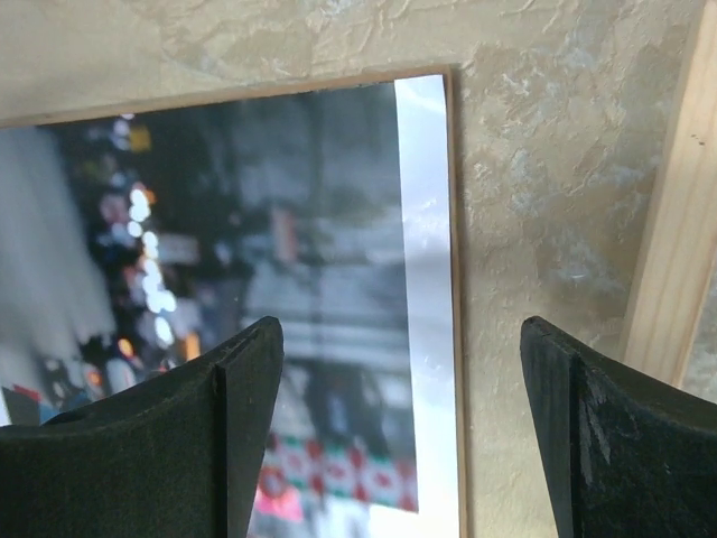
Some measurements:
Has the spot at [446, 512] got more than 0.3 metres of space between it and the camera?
no
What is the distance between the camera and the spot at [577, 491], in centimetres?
9.6 centimetres
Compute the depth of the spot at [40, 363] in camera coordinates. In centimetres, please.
28.9 centimetres
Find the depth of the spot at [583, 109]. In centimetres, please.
14.1 centimetres
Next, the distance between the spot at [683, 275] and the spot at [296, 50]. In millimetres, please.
147 millimetres
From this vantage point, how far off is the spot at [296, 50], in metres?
0.180 metres
